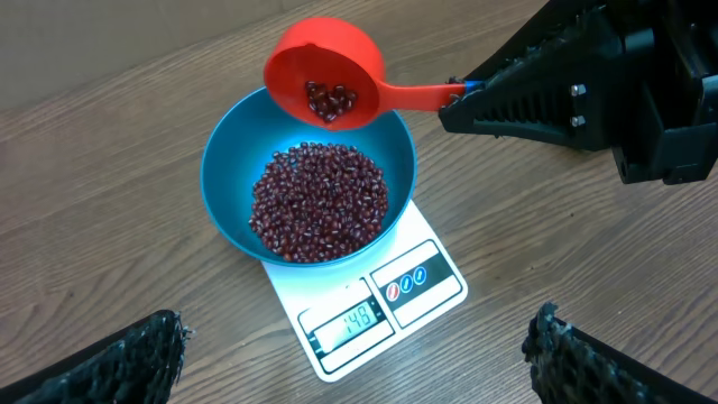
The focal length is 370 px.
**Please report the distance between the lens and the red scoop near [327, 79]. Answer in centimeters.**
18.9 cm

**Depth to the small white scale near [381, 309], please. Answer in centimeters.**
32.0 cm

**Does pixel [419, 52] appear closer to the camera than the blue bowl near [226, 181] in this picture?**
no

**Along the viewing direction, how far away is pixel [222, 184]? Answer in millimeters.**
300 mm

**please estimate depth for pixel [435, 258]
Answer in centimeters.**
33.6 cm

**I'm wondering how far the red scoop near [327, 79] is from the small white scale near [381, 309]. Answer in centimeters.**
20.8 cm

